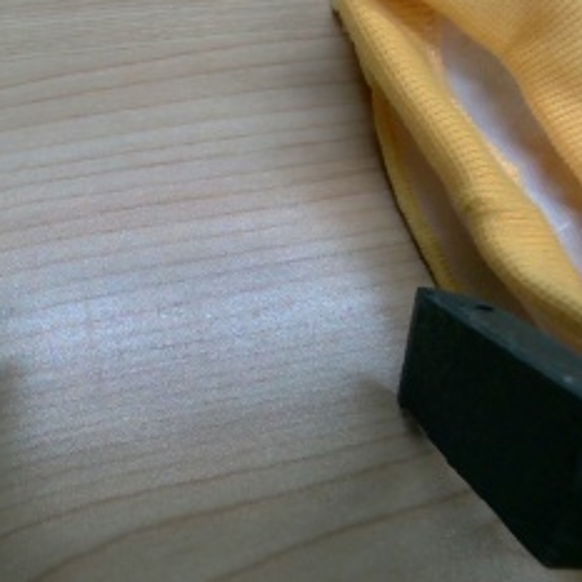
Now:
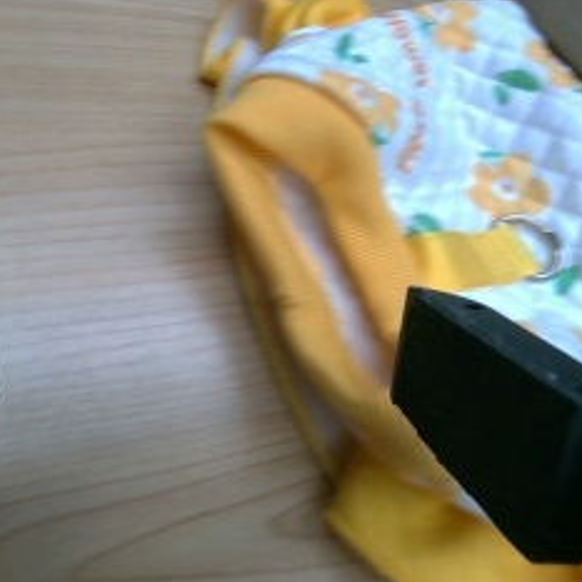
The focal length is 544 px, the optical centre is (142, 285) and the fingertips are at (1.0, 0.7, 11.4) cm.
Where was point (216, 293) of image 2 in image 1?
[363, 217]
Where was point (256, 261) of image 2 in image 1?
[427, 158]
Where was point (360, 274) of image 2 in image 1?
out of view
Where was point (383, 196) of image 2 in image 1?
out of view
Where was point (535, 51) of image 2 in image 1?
out of view
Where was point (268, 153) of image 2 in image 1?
[432, 9]
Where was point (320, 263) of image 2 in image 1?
[520, 160]
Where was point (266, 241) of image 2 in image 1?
[441, 127]
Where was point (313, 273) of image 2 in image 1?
[514, 171]
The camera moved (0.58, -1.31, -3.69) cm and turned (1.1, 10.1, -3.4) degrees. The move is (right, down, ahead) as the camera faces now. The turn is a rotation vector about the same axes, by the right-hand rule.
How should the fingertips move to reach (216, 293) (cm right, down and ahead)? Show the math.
Match in image 1: (363, 217)
Lens distortion: small
Without the rotation = (363, 217) rotated by (-1.1, -10.1, 3.4) degrees = (261, 241)
Disparity in y = 241 - 293 = -52 px
Pixels from centre = 241 - 285 = -44 px
Depth = (focal length * move down - pixels from centre * move ahead) / disparity = (544 * (-1.31) - (-44) * (-3.69)) / (-52) = (-712.64 - 162.36) / (-52) = -875 / (-52) = 16.8 cm
Right of the camera = (x - centre x) * depth / focal length = (216 - 142) * 16.8 / 544 = 2.3 cm
Down from the camera = (y - centre y) * depth / focal length = (293 - 285) * 16.8 / 544 = 0.2 cm
From the fingertips = (right, down, depth) - fingertips = (2.3, 0.2, 16.8) - (1.0, 0.7, 11.4) = (1.3, -0.5, 5.4) cm
Would closing now pinch that exact spot? no
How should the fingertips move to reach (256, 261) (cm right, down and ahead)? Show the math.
Match in image 1: (427, 158)
Lens distortion: small
Without the rotation = (427, 158) rotated by (-1.1, -10.1, 3.4) degrees = (319, 191)
Disparity in y = 191 - 261 = -70 px
Pixels from centre = 191 - 285 = -94 px
Depth = (focal length * move down - pixels from centre * move ahead) / disparity = (544 * (-1.31) - (-94) * (-3.69)) / (-70) = (-712.64 - 346.86) / (-70) = -1059.5 / (-70) = 15.1 cm
Right of the camera = (x - centre x) * depth / focal length = (256 - 142) * 15.1 / 544 = 3.2 cm
Down from the camera = (y - centre y) * depth / focal length = (261 - 285) * 15.1 / 544 = -0.7 cm
From the fingertips = (right, down, depth) - fingertips = (3.2, -0.7, 15.1) - (1.0, 0.7, 11.4) = (2.2, -1.4, 3.7) cm
Would closing now pinch that exact spot? no
